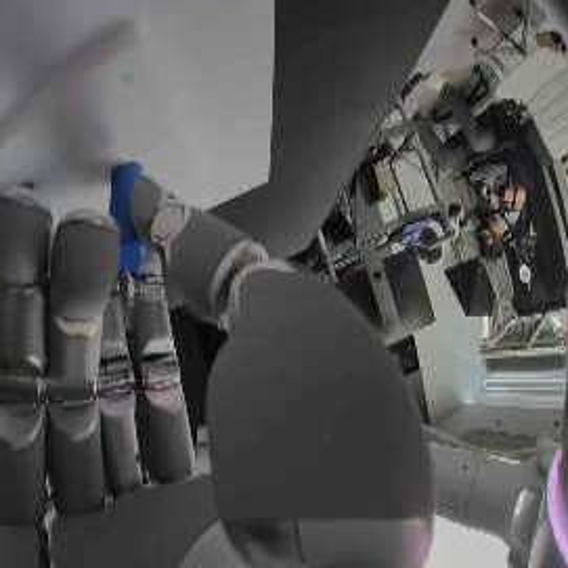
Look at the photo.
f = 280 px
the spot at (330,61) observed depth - 13.9 cm
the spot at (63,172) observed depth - 9.9 cm
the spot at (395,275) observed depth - 126.8 cm
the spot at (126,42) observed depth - 7.4 cm
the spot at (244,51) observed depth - 10.7 cm
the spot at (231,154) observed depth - 17.4 cm
